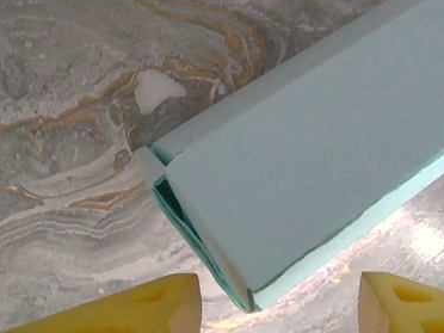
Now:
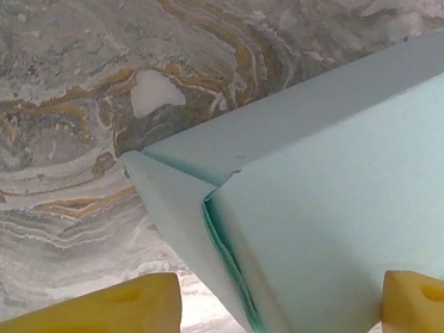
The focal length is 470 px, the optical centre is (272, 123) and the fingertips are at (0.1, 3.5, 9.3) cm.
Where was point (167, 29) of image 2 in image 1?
[157, 29]
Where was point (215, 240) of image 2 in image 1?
[175, 219]
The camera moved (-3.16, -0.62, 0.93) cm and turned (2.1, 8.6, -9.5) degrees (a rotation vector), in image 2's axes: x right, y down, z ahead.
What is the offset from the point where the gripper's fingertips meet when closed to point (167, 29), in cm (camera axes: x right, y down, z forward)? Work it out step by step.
In image 1: (157, 29)
Lens distortion: small
With the camera's turn undone = (157, 29) rotated by (-2.1, -8.6, 9.5) degrees = (97, 18)
Parallax in x = 97 - 167 = -70 px
Pixels from centre = 97 - 272 = -175 px
Depth = (focal length * move right - pixels from centre * move ahead) / parallax = (470 * (-3.16) - (-175) * 0.93) / (-70) = (-1485.2 - (-162.75)) / (-70) = -1322.45 / (-70) = 18.9 cm
Right of the camera = (x - centre x) * depth / focal length = (167 - 272) * 18.9 / 470 = -4.2 cm
Down from the camera = (y - centre y) * depth / focal length = (29 - 123) * 18.9 / 470 = -3.8 cm
From the fingertips = (right, down, depth) - fingertips = (-4.2, -3.8, 18.9) - (0.1, 3.5, 9.3) = (-4.3, -7.3, 9.6) cm
Between the fingers? no
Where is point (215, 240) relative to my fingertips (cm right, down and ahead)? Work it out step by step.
In image 1: (175, 219)
Lens distortion: small
With the camera's turn undone = (175, 219) rotated by (-2.1, -8.6, 9.5) degrees = (81, 218)
Parallax in x = 81 - 215 = -134 px
Pixels from centre = 81 - 272 = -191 px
Depth = (focal length * move right - pixels from centre * move ahead) / parallax = (470 * (-3.16) - (-191) * 0.93) / (-134) = (-1485.2 - (-177.63)) / (-134) = -1307.57 / (-134) = 9.8 cm
Right of the camera = (x - centre x) * depth / focal length = (215 - 272) * 9.8 / 470 = -1.2 cm
Down from the camera = (y - centre y) * depth / focal length = (240 - 123) * 9.8 / 470 = 2.4 cm
From the fingertips = (right, down, depth) - fingertips = (-1.2, 2.4, 9.8) - (0.1, 3.5, 9.3) = (-1.3, -1.1, 0.5) cm
Between the fingers? maybe
